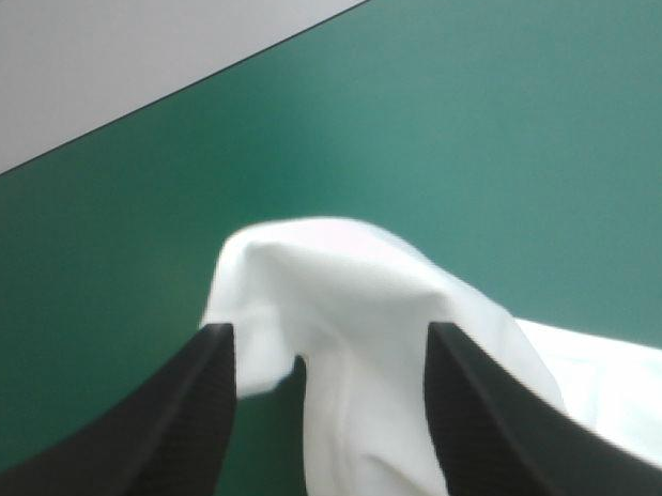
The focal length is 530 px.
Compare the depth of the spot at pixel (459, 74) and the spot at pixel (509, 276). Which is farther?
The spot at pixel (459, 74) is further.
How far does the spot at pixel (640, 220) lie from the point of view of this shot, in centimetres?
Close to 24.2 centimeters.
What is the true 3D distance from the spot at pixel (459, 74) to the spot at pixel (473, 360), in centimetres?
That's roughly 23.5 centimeters.
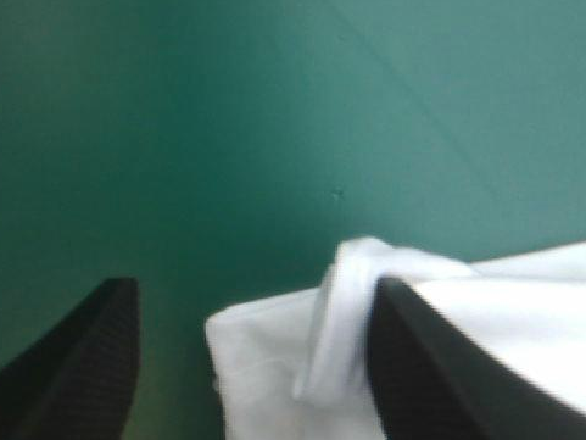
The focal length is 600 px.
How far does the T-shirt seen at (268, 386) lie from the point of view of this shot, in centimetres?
Close to 17.4 centimeters.
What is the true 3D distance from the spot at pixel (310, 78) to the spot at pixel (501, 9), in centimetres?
That's roughly 5.9 centimeters.
